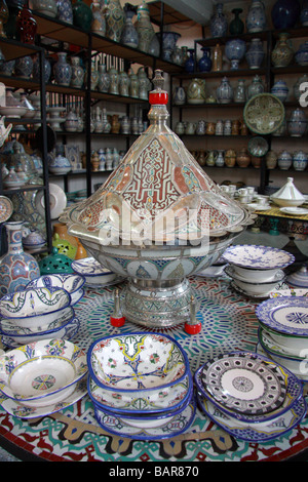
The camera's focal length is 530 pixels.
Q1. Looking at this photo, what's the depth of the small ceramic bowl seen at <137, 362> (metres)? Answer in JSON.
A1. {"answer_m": 1.350}

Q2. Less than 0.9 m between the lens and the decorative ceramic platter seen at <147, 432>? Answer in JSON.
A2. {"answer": false}

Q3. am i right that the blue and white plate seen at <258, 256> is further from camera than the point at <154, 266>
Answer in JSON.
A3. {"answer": true}

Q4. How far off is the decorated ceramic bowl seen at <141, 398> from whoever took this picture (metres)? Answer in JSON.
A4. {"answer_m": 1.208}

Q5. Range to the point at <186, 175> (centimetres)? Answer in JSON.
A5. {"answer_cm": 151.9}

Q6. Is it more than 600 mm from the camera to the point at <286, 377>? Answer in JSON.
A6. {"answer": true}

